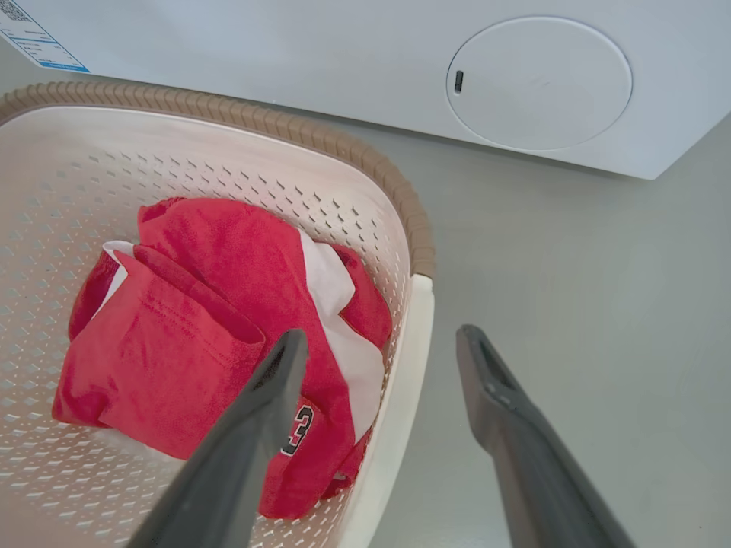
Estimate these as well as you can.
Which is closest to the camera between the spot at 324,495 and the spot at 499,392? The spot at 499,392
How far apart are the spot at 324,495 and the spot at 546,91 in real space, point to point? Round it. Write numbers in words. Twenty-nine centimetres
How far is the spot at 537,222 away from the round cover at 539,84? Round it. Write numbers in words. Twelve centimetres
What depth would a depth sensor at the camera report for the round cover at 539,84? Round it. Write numbers in words. Twenty-two centimetres
The spot at 499,392 from the spot at 346,76, distance? Round it. Write numbers in words. Twenty-five centimetres
Checking: how far is the spot at 146,31 from the spot at 629,301? Round it. Write numbers in words. Forty-three centimetres
depth check: the spot at 546,91 beyond the spot at 346,76? (yes/no) No
